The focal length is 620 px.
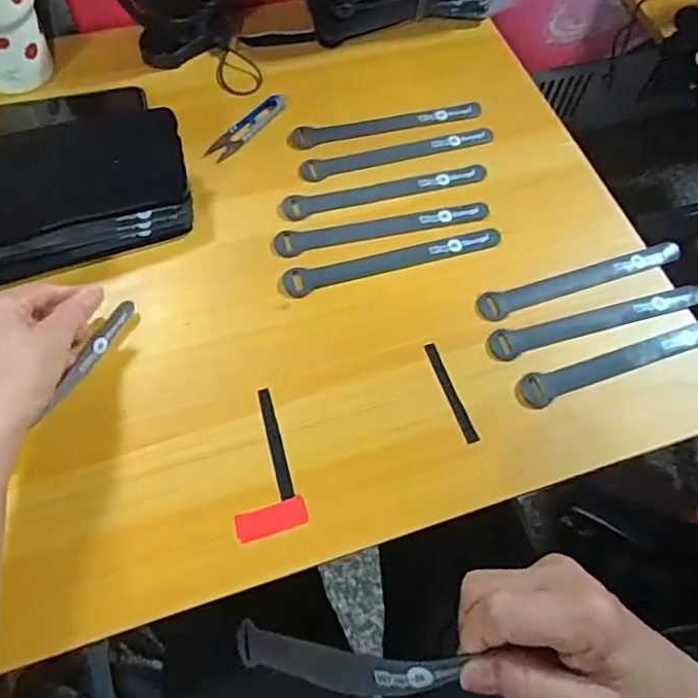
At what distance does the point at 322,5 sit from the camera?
2.107 feet

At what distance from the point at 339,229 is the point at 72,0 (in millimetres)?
394

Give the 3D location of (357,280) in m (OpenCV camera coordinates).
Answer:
(0.007, -0.060, 0.520)

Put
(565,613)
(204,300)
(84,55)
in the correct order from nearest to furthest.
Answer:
(565,613), (204,300), (84,55)

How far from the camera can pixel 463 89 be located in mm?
625

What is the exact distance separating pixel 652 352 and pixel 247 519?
0.352m

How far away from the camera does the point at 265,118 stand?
60.0cm

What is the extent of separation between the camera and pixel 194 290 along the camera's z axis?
0.525 m

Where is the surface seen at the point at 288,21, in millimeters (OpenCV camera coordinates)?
(-70, -381, 674)

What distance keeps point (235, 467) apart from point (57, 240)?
0.247m

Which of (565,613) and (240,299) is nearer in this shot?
(565,613)

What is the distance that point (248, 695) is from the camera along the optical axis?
0.503m

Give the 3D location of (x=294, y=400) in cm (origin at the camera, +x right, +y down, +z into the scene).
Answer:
(-4.2, 3.7, 48.3)

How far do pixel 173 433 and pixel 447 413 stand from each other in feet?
0.688

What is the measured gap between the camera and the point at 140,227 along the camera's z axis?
0.522 metres

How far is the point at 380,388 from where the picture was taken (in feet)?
1.622

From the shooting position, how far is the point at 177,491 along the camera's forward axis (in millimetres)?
455

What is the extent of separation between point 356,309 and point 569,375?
0.586 feet

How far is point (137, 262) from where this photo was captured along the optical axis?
0.527 metres

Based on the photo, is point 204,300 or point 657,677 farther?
point 204,300

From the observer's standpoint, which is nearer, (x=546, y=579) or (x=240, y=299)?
(x=546, y=579)

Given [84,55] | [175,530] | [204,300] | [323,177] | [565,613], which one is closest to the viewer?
[565,613]

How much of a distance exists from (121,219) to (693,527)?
904 mm
